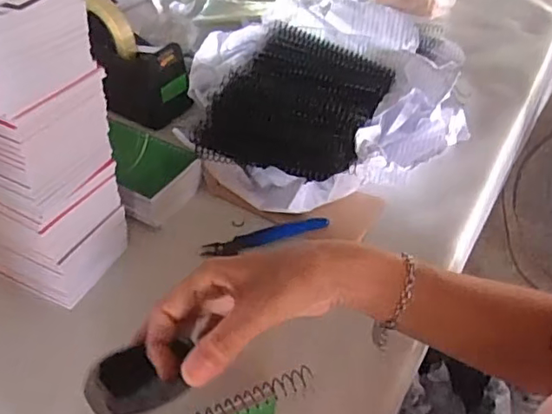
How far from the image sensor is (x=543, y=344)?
39.8 cm

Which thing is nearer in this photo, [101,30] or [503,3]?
[101,30]

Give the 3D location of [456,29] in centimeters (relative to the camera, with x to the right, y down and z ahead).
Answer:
(29.0, -28.5, 86.6)

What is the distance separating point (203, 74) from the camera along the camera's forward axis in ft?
2.117

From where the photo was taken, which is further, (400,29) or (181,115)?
(181,115)

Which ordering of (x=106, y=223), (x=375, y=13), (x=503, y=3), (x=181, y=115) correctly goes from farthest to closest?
1. (x=503, y=3)
2. (x=181, y=115)
3. (x=375, y=13)
4. (x=106, y=223)

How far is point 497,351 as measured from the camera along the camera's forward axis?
401mm

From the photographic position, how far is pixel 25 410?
0.422 metres

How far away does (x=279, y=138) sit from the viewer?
56.1 cm

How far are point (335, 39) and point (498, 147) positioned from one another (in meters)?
0.231

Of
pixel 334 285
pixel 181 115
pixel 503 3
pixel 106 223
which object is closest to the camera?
pixel 334 285

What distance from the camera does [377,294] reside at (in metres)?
0.381

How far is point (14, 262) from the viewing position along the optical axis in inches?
18.78

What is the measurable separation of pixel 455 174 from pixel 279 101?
210mm

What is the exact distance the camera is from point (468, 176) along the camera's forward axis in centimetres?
60.8

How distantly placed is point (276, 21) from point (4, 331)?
17.44 inches

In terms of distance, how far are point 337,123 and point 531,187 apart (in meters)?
0.391

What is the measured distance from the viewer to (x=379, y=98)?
598mm

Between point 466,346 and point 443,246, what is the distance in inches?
7.28

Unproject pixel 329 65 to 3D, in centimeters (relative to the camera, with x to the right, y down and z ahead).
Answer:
(6.2, -16.4, 63.0)

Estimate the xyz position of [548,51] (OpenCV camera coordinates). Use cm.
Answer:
(40.3, -23.0, 80.3)

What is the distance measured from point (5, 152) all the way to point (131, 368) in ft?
0.551

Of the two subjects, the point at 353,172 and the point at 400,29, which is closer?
the point at 353,172
